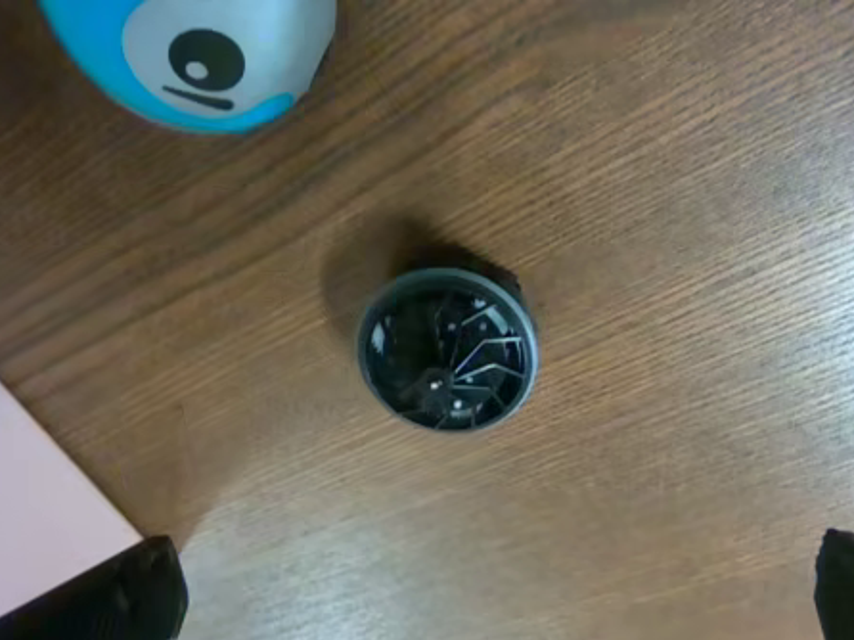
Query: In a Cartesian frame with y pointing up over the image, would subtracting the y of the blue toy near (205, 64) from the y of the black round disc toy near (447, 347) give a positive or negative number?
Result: negative
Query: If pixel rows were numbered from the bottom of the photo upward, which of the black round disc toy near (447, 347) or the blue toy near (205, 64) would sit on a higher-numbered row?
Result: the blue toy
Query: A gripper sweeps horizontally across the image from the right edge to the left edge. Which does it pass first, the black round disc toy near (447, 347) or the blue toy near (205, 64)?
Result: the black round disc toy
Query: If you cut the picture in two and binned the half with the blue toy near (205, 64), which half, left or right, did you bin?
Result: left
